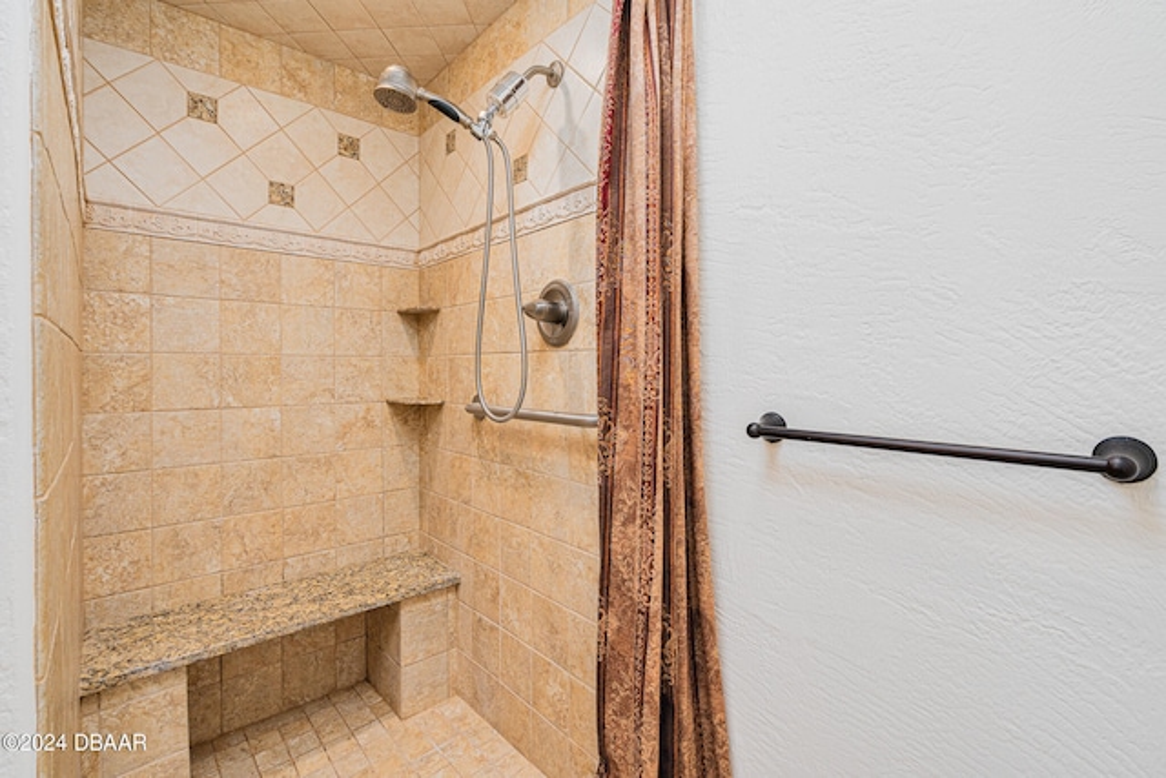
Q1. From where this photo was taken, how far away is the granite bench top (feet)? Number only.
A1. 5.0

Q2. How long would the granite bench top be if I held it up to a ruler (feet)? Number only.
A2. 3.2

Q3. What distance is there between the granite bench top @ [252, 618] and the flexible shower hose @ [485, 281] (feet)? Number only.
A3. 3.4

